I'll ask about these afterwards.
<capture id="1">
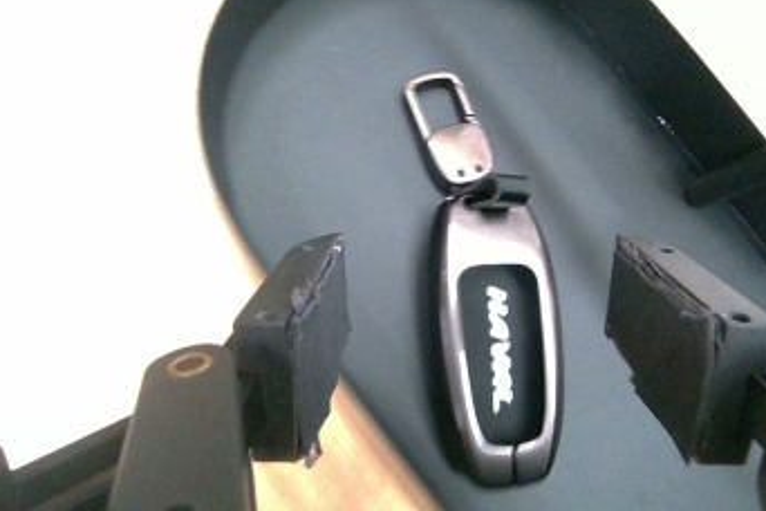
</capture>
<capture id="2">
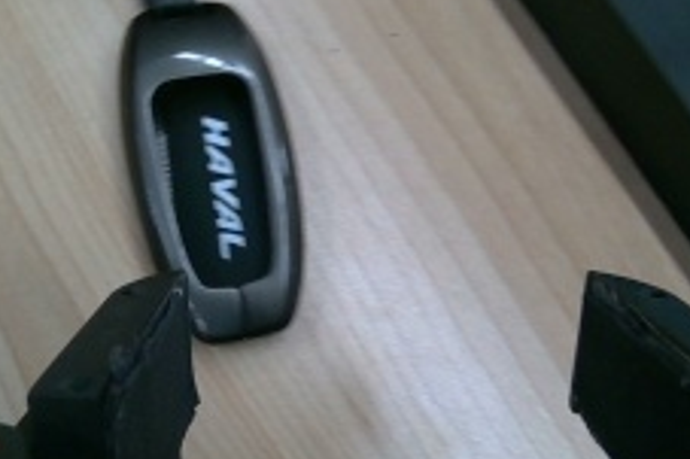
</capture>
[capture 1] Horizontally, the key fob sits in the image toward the right.
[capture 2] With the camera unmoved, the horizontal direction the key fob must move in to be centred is right.
